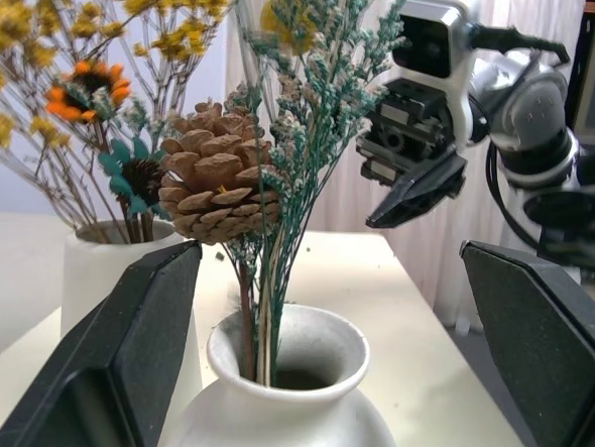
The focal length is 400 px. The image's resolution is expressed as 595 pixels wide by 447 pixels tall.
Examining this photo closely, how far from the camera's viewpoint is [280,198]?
0.364 ft

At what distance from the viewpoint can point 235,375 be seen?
10.8 centimetres

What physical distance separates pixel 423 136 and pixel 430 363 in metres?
0.205

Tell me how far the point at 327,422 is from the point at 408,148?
0.183 meters

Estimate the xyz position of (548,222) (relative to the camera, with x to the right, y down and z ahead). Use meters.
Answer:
(0.239, -0.001, 0.378)

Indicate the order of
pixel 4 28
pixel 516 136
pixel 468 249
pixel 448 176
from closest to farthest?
1. pixel 468 249
2. pixel 4 28
3. pixel 448 176
4. pixel 516 136

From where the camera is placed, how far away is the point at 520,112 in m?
0.293

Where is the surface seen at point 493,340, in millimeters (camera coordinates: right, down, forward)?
(44, 26, 89)

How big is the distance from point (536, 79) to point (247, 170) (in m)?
0.263

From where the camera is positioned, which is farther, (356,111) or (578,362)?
(356,111)

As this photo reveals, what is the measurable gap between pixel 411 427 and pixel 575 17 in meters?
1.256

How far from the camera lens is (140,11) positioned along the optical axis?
0.577ft

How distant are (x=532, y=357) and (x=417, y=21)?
0.623ft

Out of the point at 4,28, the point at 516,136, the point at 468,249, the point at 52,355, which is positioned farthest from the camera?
the point at 516,136

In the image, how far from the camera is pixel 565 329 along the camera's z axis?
0.066 metres

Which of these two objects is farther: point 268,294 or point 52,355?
point 268,294

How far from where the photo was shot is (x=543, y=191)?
360 millimetres

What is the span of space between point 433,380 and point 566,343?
282 millimetres

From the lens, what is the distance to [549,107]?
0.295m

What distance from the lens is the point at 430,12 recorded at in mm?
204

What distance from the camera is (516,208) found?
1.350 feet

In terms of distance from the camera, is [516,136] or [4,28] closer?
[4,28]

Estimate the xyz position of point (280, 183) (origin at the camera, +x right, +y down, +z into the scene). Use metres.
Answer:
(-0.005, -0.011, 0.110)
